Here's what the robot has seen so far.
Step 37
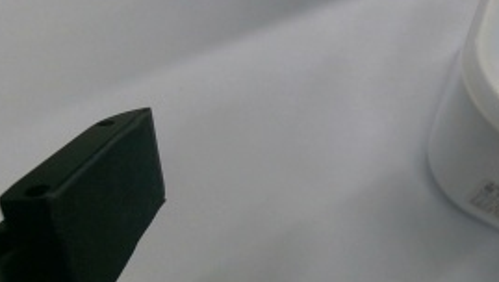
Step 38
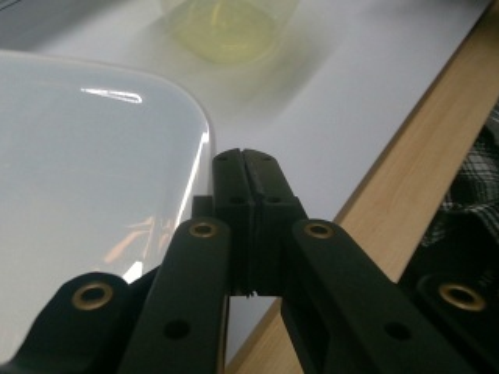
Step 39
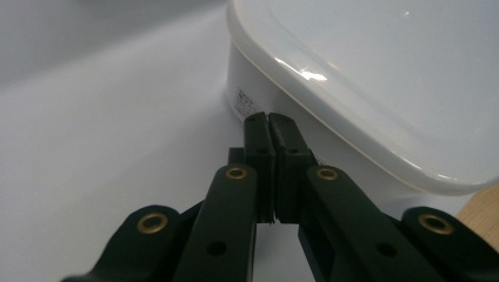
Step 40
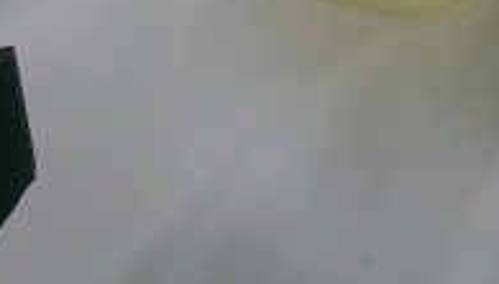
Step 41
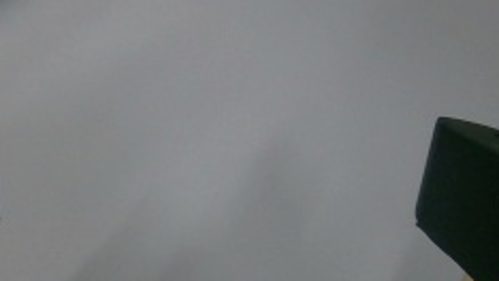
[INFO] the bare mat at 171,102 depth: 16.9 centimetres
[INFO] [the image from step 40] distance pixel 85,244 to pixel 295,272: 5.3 centimetres
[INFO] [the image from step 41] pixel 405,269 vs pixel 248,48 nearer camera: pixel 405,269
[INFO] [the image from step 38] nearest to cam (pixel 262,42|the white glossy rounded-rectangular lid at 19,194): the white glossy rounded-rectangular lid at 19,194
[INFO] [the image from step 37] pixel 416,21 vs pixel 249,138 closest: pixel 249,138
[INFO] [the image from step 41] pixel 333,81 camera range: 18.8 centimetres
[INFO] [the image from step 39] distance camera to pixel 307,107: 9.0 centimetres
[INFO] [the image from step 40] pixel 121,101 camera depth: 16.4 centimetres
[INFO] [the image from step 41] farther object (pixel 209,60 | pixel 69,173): pixel 209,60
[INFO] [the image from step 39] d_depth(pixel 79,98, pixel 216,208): 6.8 centimetres
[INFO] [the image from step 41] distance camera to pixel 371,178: 16.6 centimetres
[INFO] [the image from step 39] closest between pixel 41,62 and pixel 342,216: pixel 342,216
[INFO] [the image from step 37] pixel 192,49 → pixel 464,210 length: 14.2 centimetres
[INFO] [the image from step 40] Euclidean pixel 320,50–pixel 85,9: 7.9 centimetres
